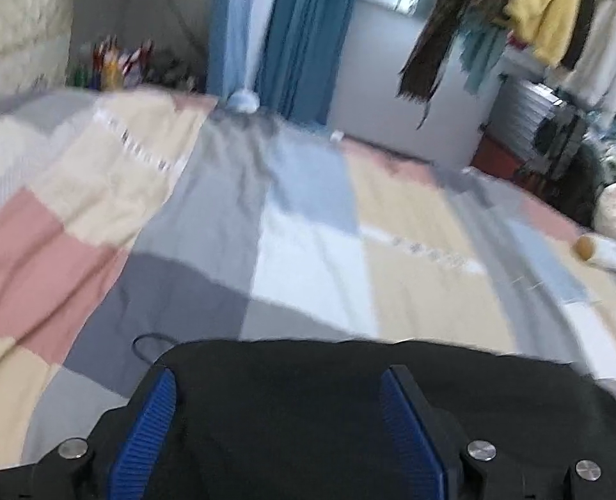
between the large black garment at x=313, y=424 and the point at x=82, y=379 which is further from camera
the point at x=82, y=379

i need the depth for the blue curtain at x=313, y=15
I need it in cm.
approximately 169 centimetres

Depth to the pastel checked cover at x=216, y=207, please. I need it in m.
approximately 0.54 metres

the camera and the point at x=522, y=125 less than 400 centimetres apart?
yes

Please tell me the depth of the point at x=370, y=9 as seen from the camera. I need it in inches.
approximately 69 inches

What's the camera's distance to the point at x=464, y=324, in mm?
approximately 521 millimetres

